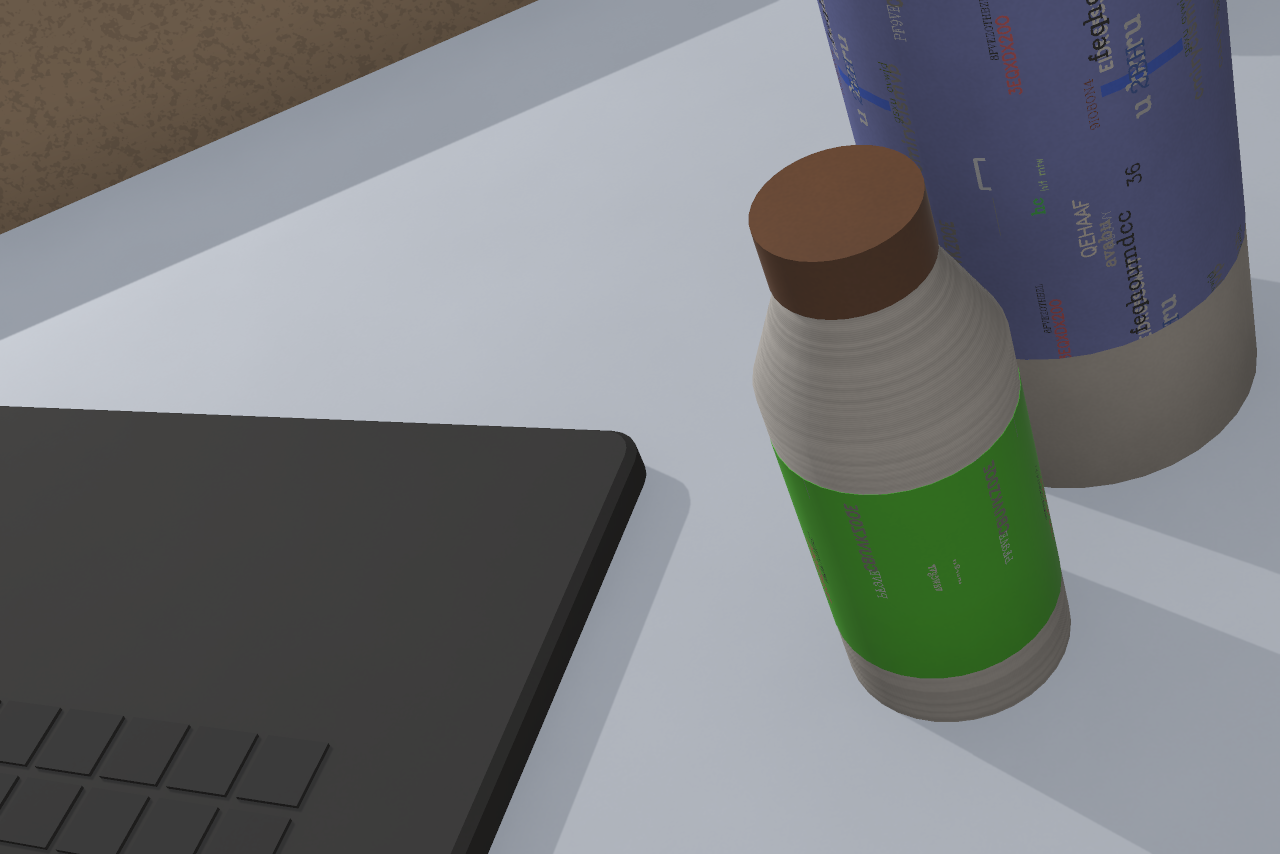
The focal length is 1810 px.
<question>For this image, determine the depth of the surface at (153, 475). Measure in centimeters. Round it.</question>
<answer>48 centimetres.</answer>
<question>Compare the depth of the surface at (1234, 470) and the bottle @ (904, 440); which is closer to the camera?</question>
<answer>The bottle @ (904, 440).</answer>
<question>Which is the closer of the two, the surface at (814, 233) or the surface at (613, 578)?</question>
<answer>The surface at (814, 233).</answer>
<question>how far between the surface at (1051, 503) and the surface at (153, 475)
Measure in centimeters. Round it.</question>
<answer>23 centimetres.</answer>
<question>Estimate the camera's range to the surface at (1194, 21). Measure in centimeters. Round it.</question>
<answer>33 centimetres.</answer>
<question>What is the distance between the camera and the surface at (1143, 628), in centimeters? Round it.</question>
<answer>37 centimetres.</answer>
